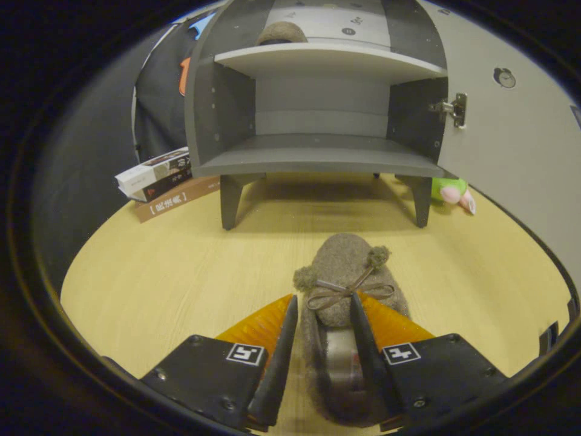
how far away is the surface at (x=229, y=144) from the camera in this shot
0.302 meters or so.
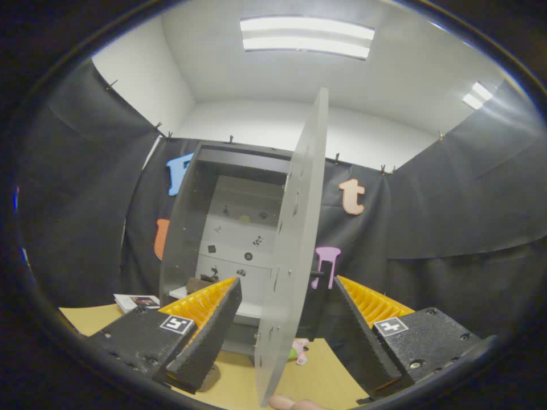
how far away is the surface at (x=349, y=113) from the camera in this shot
1.460 meters or so.
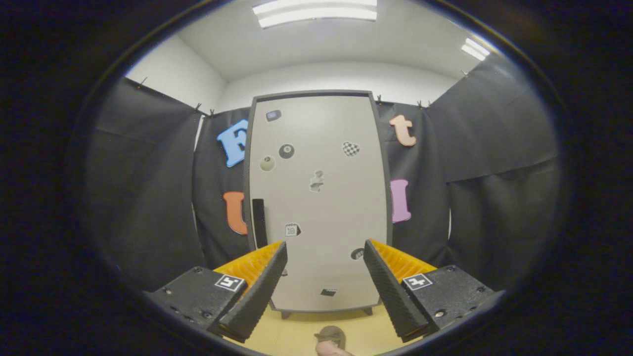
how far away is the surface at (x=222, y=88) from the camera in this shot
1.360 meters or so.
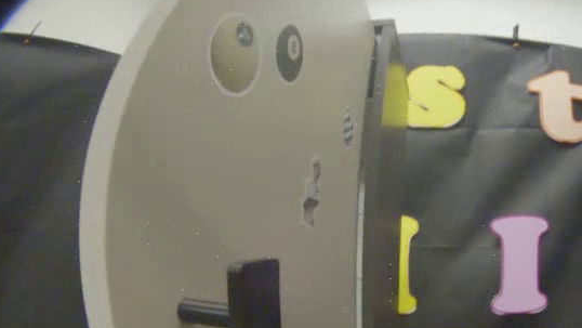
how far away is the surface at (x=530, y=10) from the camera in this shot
0.969 meters or so.
